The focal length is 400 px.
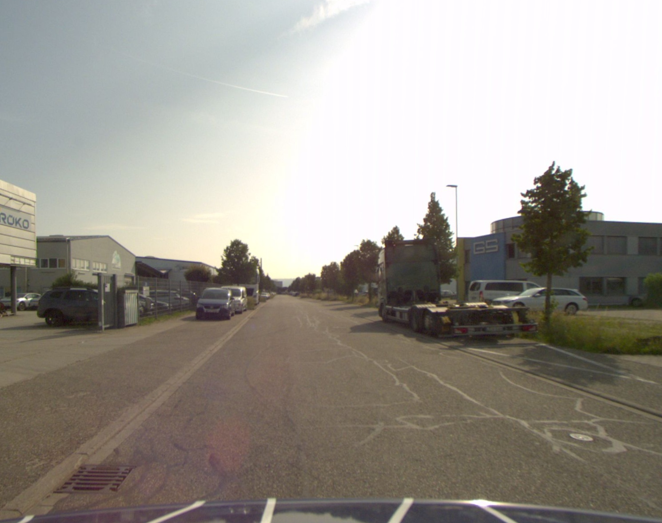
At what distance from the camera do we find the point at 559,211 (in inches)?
503

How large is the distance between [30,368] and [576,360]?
39.8 feet

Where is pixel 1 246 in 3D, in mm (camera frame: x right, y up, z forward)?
(-18705, 913, 20445)

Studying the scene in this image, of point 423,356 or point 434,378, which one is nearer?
point 434,378

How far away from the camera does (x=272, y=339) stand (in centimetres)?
1339

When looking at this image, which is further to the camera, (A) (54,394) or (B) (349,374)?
(B) (349,374)

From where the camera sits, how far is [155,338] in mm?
12856

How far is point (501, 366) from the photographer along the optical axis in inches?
365

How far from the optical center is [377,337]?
14407mm

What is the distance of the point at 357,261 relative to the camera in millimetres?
38337

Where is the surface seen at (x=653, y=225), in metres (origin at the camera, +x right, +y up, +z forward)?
(26.21, 2.75, 38.56)

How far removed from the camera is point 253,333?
15.3 m

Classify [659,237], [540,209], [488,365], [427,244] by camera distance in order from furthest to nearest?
1. [659,237]
2. [427,244]
3. [540,209]
4. [488,365]

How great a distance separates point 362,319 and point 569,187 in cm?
1233

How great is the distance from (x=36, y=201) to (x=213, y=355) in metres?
21.8

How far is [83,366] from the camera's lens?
798cm

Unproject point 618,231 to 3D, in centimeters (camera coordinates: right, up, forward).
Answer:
(2277, 219, 3714)

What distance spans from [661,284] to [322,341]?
27655mm

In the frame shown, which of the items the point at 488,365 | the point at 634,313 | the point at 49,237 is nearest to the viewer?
the point at 488,365

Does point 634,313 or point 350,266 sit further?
point 350,266

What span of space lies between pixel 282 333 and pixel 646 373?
10.6 m

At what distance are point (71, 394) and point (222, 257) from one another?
26862mm

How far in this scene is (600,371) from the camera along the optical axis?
8740 mm
